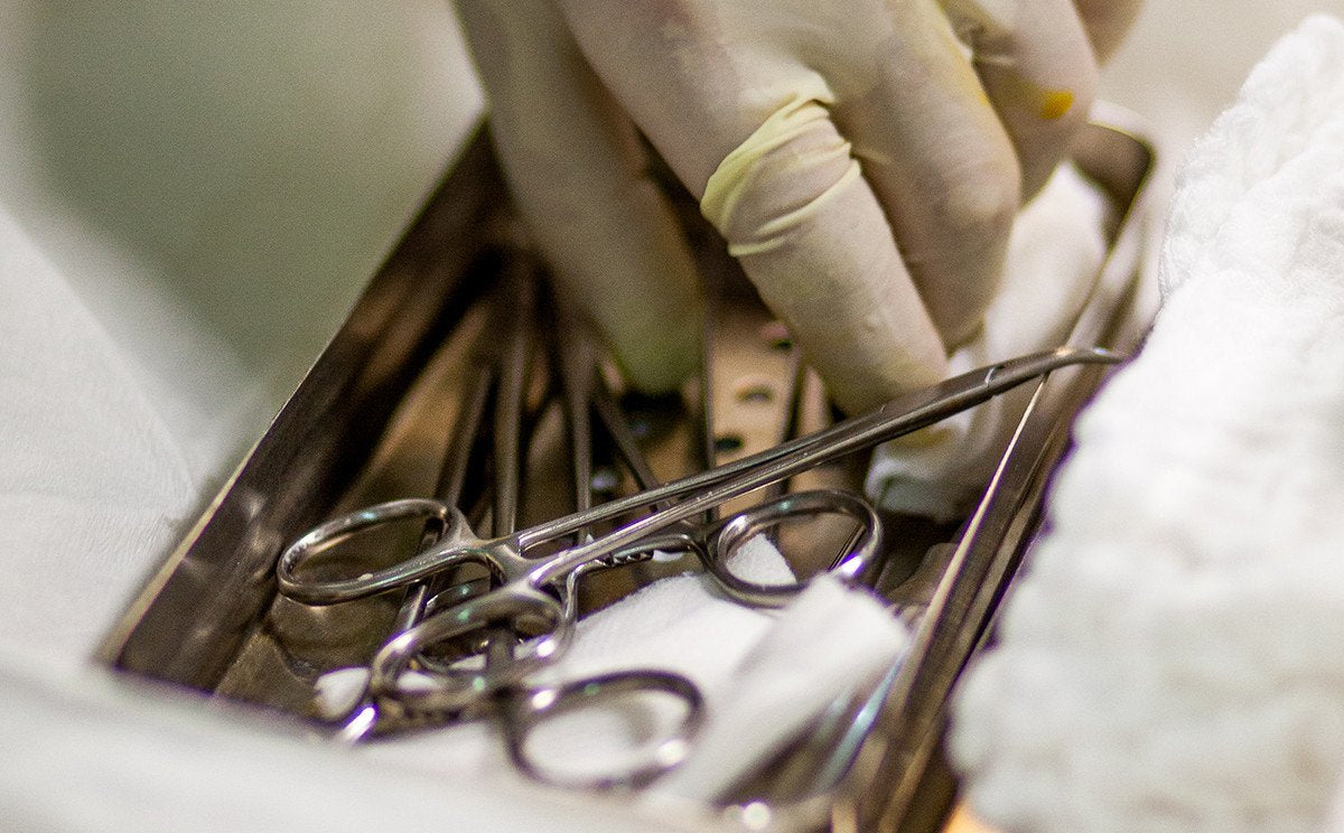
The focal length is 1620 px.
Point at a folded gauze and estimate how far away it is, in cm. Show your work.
Position in the image: (703, 651)
Opposite edges: (369, 751), (901, 626)
Span in pixels = sqrt((901 - 369)^2 + (751 - 626)^2) = 546 px
Real span ≈ 8.2 cm
Depth = focal length * real span / span in pixels = 1620 * 8.2 / 546 = 24.3 cm
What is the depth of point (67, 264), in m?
0.335
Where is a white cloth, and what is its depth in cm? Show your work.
Position in the image: (1006, 334)
Opposite edges: (912, 511), (1094, 186)
Span in pixels = sqrt((1094 - 912)^2 + (511 - 186)^2) = 372 px
Real span ≈ 7.7 cm
Depth = focal length * real span / span in pixels = 1620 * 7.7 / 372 = 33.5 cm
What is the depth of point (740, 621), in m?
0.270
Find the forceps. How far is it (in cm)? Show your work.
Position in the image: (558, 577)
Opposite edges: (289, 597), (1116, 355)
Span in pixels = sqrt((1116 - 289)^2 + (597 - 355)^2) = 862 px
Real span ≈ 14.9 cm
Depth = focal length * real span / span in pixels = 1620 * 14.9 / 862 = 28.0 cm
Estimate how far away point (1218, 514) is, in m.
0.230
